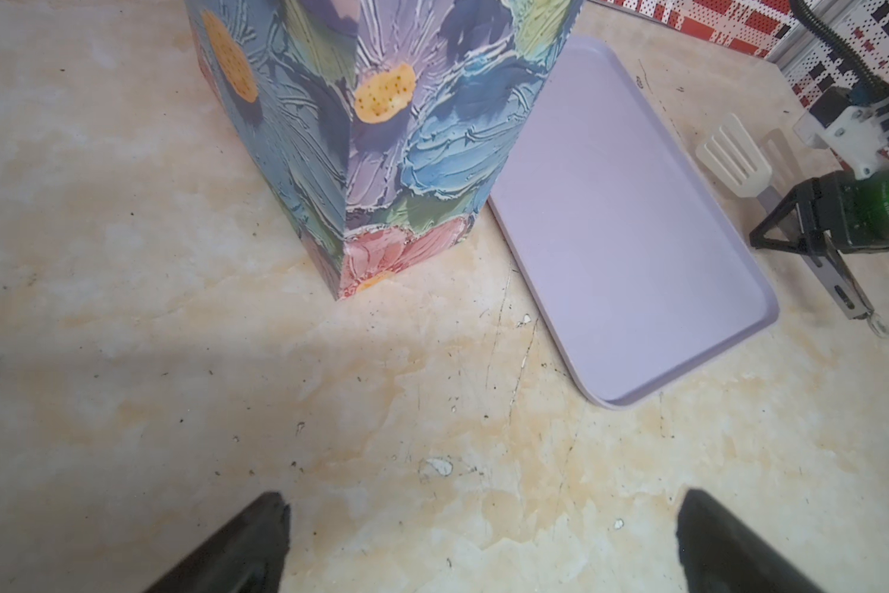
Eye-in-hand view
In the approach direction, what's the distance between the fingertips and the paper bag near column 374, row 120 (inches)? 4.0 inches.
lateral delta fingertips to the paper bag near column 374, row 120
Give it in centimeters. Left 3.9 centimeters.
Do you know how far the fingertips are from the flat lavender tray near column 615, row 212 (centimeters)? 34.3 centimeters.
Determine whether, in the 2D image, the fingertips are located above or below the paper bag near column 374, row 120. Below.
